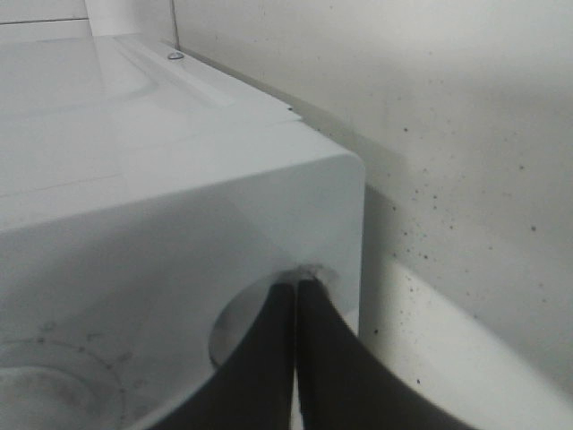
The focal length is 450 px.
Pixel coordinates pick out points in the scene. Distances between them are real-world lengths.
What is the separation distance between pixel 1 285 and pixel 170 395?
0.159 feet

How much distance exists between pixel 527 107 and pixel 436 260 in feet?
0.153

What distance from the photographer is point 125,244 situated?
90mm

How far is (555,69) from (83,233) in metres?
0.091

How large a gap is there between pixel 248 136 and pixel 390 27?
46 mm

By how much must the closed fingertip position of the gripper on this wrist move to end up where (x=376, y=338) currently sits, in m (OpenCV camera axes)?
(0.030, 0.016, 0.033)

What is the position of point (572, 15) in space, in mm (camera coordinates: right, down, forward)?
(47, -30, 75)

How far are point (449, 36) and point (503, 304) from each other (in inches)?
2.37

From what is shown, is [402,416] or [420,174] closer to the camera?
[402,416]

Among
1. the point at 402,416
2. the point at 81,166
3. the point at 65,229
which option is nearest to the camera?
the point at 402,416

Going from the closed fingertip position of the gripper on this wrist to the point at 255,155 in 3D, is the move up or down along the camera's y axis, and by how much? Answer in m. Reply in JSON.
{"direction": "up", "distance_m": 0.042}

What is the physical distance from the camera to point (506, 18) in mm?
86

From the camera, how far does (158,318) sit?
100mm

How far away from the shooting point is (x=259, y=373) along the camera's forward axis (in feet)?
0.251

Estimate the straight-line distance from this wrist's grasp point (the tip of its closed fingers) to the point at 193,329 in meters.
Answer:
0.027

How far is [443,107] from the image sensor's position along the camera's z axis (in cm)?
10.4

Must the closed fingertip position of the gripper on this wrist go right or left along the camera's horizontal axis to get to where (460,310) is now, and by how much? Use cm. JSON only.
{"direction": "right", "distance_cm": 4.3}

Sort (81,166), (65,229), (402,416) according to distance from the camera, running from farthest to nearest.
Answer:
(81,166) → (65,229) → (402,416)

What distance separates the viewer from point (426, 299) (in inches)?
4.90

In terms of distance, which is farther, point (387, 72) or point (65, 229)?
point (387, 72)

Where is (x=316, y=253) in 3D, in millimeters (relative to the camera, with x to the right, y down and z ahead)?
(7, 14, 114)

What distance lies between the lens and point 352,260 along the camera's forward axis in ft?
0.395

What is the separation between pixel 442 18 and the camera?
9.9cm

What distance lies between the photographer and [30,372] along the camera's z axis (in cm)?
9.0

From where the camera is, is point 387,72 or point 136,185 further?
point 387,72

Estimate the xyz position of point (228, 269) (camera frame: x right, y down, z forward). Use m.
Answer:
(-0.014, 0.016, 0.104)

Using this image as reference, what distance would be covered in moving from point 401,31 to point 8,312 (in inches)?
4.14
